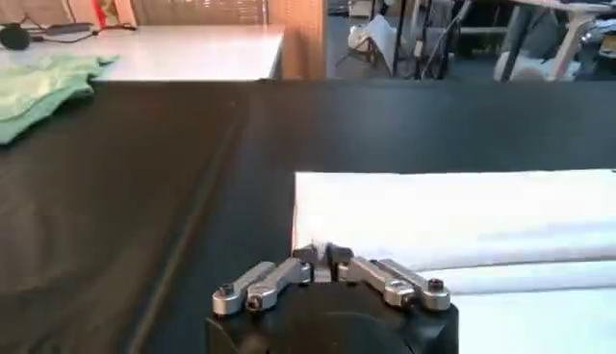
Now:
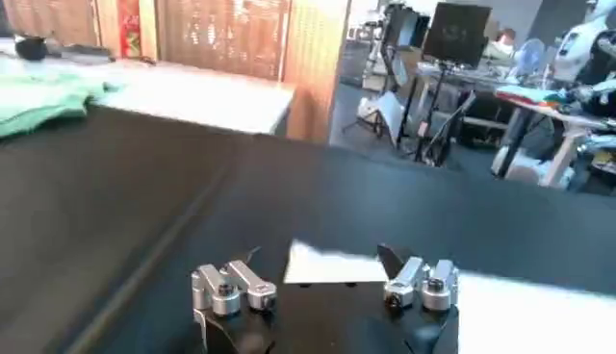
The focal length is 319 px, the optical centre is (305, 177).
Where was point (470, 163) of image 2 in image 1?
[470, 75]
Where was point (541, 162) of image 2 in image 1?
[544, 61]
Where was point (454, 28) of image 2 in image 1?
out of view
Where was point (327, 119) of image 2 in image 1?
[321, 55]
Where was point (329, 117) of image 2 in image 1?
[322, 53]
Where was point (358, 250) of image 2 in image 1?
[374, 165]
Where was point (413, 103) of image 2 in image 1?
[405, 22]
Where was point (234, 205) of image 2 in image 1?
[256, 147]
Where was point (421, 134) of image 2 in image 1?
[417, 54]
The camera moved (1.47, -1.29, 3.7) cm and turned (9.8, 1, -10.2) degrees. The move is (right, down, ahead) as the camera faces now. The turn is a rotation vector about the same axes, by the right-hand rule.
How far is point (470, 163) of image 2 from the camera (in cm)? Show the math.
In image 1: (470, 75)
Lens distortion: small
Without the rotation = (470, 75) rotated by (-9.8, -1, 10.2) degrees = (468, 162)
Parallax in x = 468 - 470 = -2 px, too small to triangulate
Depth by eye: about 334.1 cm
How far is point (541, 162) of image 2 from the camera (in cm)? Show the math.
In image 1: (544, 61)
Lens distortion: small
Without the rotation = (544, 61) rotated by (-9.8, -1, 10.2) degrees = (539, 161)
Parallax in x = 539 - 541 = -2 px, too small to triangulate
Depth by eye: about 262.4 cm
